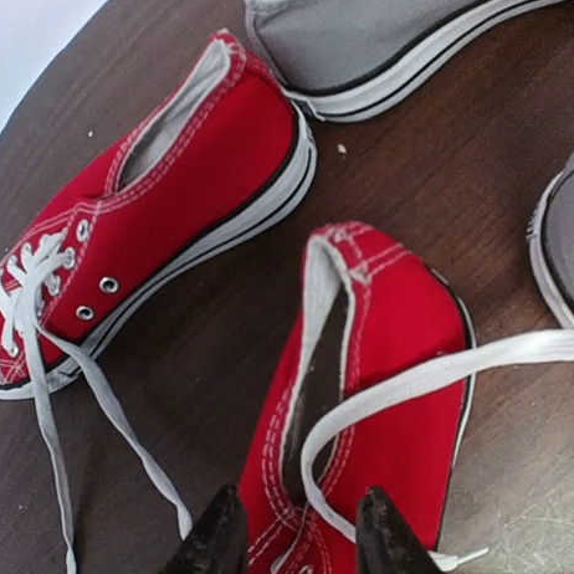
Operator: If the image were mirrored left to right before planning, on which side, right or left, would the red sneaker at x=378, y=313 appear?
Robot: Left
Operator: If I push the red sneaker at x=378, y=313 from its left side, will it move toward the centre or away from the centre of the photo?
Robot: Away from the centre
